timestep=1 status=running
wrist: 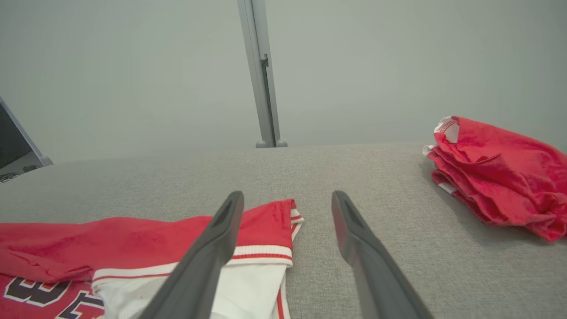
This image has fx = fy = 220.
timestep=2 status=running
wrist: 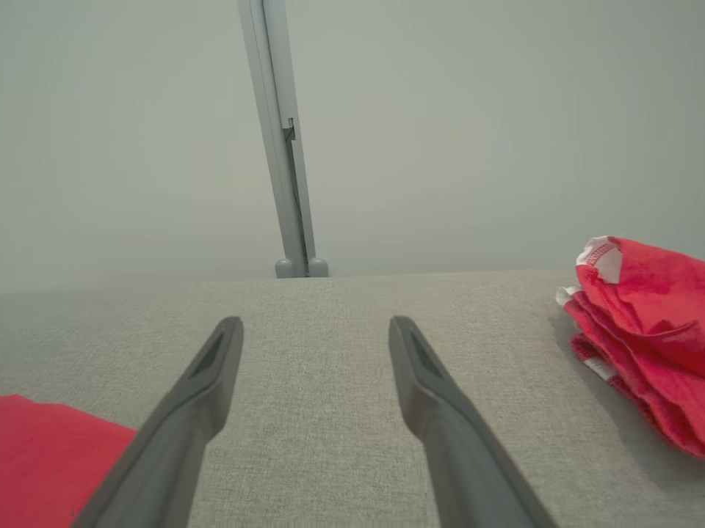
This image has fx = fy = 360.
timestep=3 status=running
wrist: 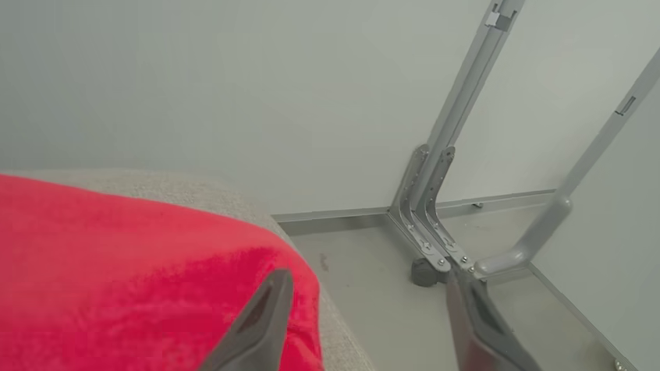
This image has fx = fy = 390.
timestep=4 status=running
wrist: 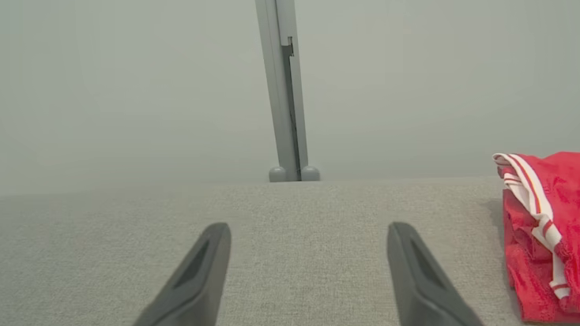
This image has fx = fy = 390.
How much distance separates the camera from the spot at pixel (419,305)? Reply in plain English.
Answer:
About 8.6 centimeters from the camera.
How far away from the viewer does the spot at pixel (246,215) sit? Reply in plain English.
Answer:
Somewhere near 43.5 centimeters.
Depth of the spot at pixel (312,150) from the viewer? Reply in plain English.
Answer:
Roughly 82.9 centimeters from the viewpoint.
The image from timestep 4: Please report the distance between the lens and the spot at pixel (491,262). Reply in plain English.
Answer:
32.6 centimeters.
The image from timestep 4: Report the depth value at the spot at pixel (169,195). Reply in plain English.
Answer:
It's 51.3 centimeters away.
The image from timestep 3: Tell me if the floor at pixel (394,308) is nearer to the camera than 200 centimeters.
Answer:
Yes
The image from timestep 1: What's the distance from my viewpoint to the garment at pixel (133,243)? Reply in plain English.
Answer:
Somewhere near 20.8 centimeters.
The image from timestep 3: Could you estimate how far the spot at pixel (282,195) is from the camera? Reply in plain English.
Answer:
The depth is 71.7 centimeters.
